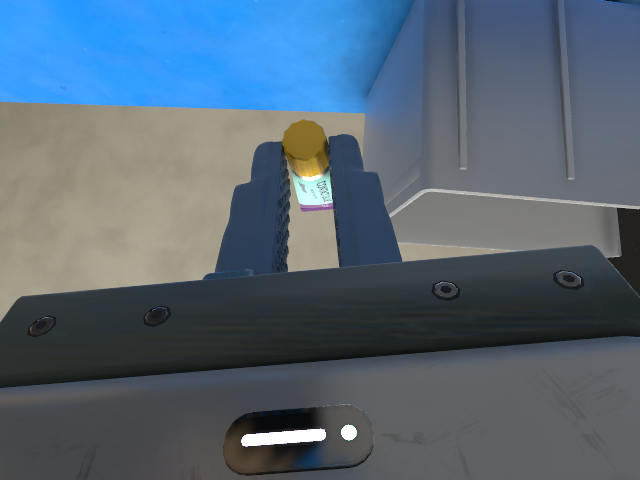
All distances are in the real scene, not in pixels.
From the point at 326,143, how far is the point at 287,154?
0.58 inches

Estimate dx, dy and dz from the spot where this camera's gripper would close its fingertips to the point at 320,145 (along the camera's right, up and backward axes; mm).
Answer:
(5, 3, 13)

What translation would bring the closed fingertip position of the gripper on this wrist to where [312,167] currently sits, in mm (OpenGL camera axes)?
(2, -3, 6)

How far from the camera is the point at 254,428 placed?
5.5 cm

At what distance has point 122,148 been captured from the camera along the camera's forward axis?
120.4cm

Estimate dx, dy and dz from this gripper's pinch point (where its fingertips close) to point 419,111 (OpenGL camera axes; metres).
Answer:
(0.057, 0.037, -0.059)

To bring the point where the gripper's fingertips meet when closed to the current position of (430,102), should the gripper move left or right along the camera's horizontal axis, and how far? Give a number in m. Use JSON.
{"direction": "right", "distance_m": 0.061}

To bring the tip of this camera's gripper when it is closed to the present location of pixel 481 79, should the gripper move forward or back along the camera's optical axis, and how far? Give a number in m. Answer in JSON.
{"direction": "forward", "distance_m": 0.058}

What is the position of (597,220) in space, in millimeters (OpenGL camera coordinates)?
(251, 18, -380)

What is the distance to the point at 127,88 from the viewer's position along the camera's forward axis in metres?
0.367

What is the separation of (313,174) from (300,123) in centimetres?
2.0

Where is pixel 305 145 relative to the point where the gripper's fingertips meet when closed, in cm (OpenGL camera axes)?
(-0.1, 0.3, 1.3)

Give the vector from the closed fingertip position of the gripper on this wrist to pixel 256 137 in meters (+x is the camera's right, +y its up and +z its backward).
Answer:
(-0.177, 0.263, -1.040)

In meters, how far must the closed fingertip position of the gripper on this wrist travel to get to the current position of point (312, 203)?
0.054

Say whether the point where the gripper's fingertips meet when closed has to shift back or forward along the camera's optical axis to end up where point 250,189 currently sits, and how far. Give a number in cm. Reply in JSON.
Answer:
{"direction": "back", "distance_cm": 3.3}

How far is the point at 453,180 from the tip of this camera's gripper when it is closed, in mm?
83

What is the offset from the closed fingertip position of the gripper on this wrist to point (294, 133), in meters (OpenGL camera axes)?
(-0.005, 0.008, 0.011)

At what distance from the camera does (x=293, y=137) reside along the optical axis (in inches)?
5.89

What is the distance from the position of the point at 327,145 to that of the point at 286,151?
1.6 centimetres

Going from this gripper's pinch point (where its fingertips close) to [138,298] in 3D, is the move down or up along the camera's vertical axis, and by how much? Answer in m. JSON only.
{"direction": "down", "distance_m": 0.041}
